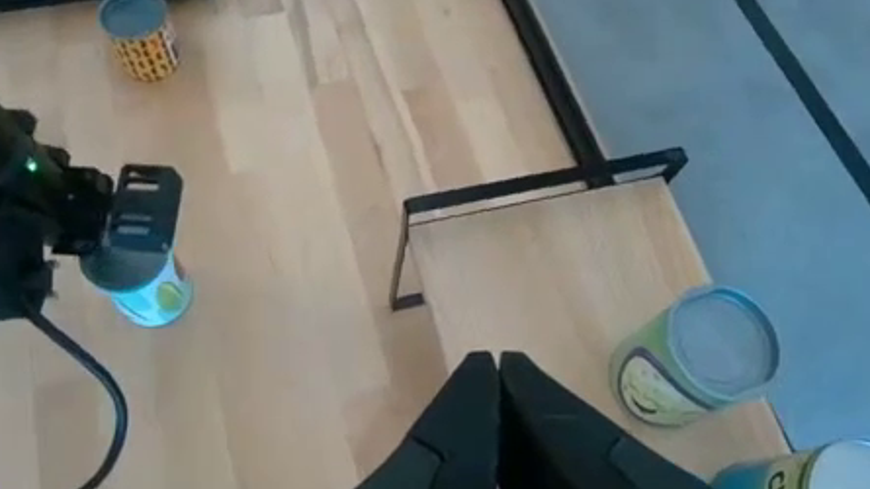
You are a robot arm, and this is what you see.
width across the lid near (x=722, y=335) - 58 millimeters
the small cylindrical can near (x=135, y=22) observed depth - 600 millimeters
